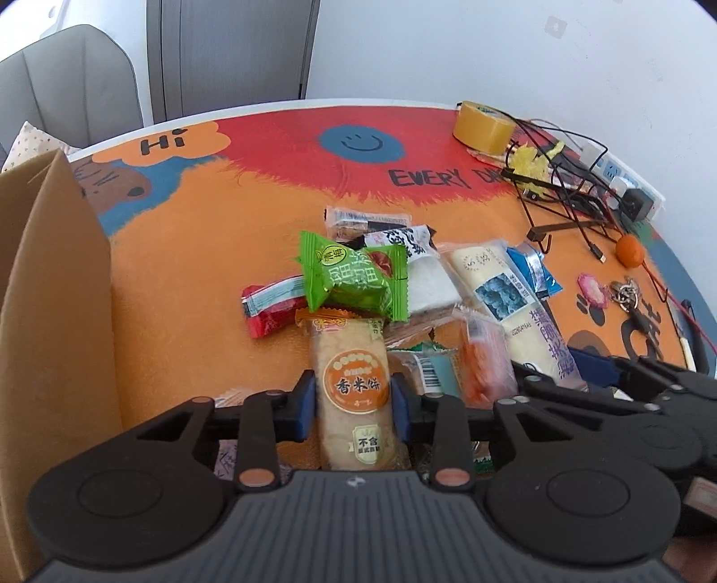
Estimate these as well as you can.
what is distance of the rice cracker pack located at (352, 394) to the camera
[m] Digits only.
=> 0.138
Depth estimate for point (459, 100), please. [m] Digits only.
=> 0.833
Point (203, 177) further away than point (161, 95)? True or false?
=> False
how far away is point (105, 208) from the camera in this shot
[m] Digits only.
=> 0.220
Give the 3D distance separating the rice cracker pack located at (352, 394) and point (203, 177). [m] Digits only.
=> 0.234
